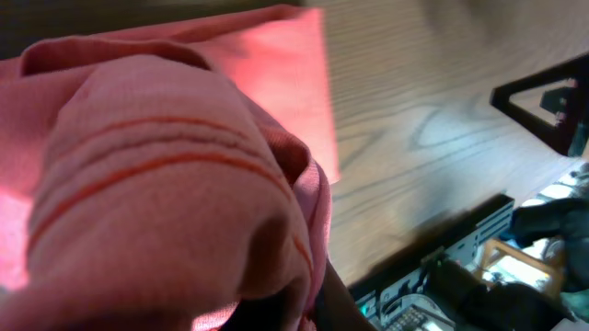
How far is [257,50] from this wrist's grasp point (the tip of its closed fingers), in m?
0.169

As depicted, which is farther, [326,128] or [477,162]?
[477,162]

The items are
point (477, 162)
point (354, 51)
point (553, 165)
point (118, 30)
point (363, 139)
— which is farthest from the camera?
point (553, 165)

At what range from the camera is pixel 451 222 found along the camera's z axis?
0.461 metres

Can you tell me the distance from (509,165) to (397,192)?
255 millimetres

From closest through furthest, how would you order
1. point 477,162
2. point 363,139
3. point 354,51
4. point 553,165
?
point 354,51, point 363,139, point 477,162, point 553,165

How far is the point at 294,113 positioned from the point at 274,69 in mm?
40

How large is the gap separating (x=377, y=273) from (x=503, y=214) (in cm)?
25.3

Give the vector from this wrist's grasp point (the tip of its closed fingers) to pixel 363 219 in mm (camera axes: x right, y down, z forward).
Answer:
(80, 29, 261)

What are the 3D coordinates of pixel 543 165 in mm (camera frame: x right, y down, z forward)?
(456, -3, 549)

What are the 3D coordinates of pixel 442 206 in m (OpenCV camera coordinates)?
(0.209, 0.058, 0.431)

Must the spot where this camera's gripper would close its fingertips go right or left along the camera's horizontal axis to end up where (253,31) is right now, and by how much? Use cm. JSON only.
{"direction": "left", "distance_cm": 3.0}

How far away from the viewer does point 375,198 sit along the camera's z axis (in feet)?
1.154

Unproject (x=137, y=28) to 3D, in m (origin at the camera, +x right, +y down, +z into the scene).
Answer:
(-0.098, -0.085, 0.182)

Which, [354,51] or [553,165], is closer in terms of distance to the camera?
[354,51]

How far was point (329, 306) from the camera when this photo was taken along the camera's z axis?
6.2 cm

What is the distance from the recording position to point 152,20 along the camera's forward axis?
0.185 metres

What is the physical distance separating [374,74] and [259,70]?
121 mm

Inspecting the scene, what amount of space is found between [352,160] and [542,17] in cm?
32.3

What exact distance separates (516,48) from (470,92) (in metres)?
0.089

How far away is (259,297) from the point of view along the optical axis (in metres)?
0.066

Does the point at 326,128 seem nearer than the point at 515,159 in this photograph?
Yes

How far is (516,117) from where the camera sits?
221 millimetres

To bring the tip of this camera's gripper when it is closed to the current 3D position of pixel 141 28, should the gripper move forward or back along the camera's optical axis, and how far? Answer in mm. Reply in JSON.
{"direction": "forward", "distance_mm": 85}

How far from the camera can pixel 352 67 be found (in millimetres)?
270

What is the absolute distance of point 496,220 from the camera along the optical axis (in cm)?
48.2

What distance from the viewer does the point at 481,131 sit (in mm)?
409
